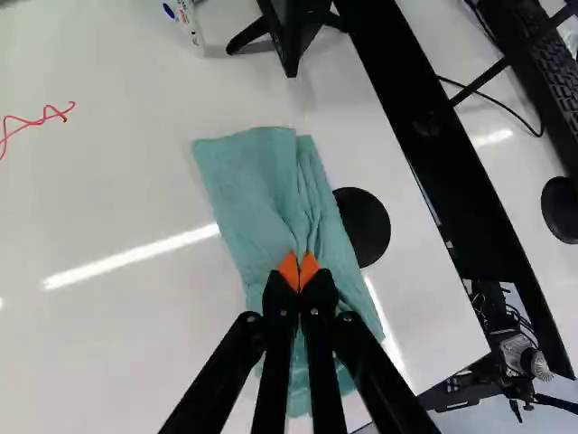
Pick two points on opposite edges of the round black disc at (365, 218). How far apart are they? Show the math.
Physical size ≈ 8.3 cm
Edge pixels: (353, 187), (380, 257)
Apparent size = √((380 - 353)² + (257 - 187)²) = 75 px
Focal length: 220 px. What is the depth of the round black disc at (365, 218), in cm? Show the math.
Distance = focal length · physical size / apparent size = 220 · 8.3 / 75 = 24.3 cm
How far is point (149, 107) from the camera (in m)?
0.231
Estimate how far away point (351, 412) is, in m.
0.210
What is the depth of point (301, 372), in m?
0.187
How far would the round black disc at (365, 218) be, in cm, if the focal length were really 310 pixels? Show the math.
Distance = focal length · physical size / apparent size = 310 · 8.3 / 75 = 34.3 cm
